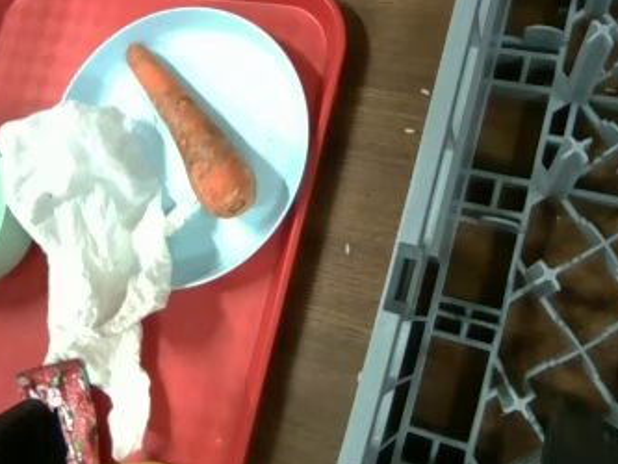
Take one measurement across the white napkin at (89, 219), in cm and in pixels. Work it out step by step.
Real size ≈ 20.7 cm
Edge pixels: (61, 103), (142, 434)
Size in the image = √((142 − 61)² + (434 − 103)²) = 341 px
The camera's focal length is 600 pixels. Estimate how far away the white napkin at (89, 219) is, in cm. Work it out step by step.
Depth = focal length × real size / size in the image = 600 × 20.7 / 341 = 36.4 cm
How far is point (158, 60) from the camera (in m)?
0.403
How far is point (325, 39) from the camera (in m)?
0.382
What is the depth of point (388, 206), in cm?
35.5
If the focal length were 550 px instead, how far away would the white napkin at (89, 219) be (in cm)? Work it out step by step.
Depth = focal length × real size / size in the image = 550 × 20.7 / 341 = 33.4 cm
